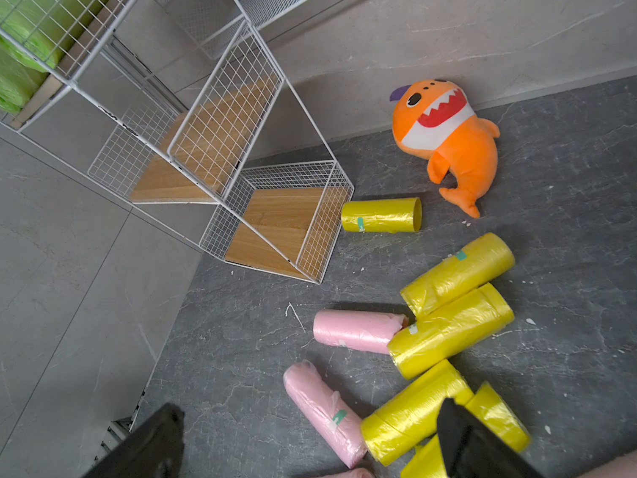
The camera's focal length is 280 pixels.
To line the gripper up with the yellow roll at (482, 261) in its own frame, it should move 8 inches to the right and 3 inches down.
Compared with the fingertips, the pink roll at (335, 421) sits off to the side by 1 inch to the right.
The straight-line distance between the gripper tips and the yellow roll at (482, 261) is 13 inches.
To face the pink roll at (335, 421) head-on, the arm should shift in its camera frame down.
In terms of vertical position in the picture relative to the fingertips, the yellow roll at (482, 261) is further up.
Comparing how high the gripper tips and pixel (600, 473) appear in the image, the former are higher.
